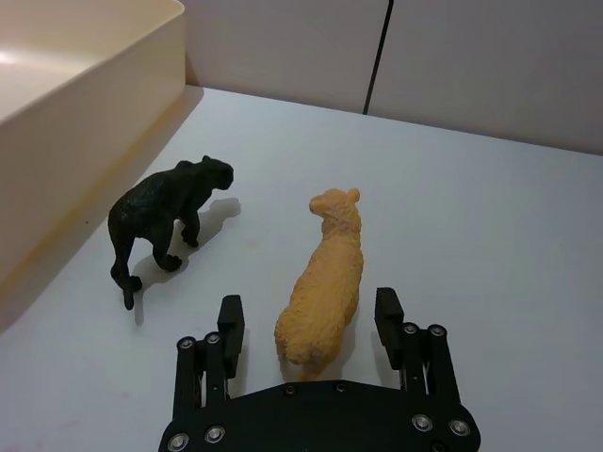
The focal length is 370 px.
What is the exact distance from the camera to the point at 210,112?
360mm

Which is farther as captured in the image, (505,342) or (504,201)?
(504,201)

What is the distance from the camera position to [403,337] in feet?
0.482

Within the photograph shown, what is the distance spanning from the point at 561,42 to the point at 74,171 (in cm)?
42.6

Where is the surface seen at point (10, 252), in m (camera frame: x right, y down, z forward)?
(-0.147, 0.014, 0.185)

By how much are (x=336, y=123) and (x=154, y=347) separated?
0.277 m

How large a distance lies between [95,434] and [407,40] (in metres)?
0.387

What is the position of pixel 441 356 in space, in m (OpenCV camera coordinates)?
(0.053, 0.050, 0.141)

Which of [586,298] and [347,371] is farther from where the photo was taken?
[586,298]

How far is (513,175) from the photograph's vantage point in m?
0.347

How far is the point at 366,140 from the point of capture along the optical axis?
36.2 cm

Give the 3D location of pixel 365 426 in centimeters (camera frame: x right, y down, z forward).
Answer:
(1.7, 5.5, 10.0)

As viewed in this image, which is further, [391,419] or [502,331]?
[502,331]

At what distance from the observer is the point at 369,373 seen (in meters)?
0.183

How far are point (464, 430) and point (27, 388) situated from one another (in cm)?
17.4

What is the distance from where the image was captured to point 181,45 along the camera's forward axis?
33.1cm

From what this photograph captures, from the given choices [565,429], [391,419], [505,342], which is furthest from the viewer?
[505,342]

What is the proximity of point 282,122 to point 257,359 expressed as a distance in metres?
0.246

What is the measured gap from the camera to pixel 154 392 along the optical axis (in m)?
0.164

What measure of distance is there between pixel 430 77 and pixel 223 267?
0.297 meters

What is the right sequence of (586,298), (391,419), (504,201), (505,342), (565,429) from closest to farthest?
(391,419) < (565,429) < (505,342) < (586,298) < (504,201)

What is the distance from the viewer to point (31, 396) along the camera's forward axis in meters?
0.156

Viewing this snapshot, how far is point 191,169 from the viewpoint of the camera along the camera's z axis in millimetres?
210
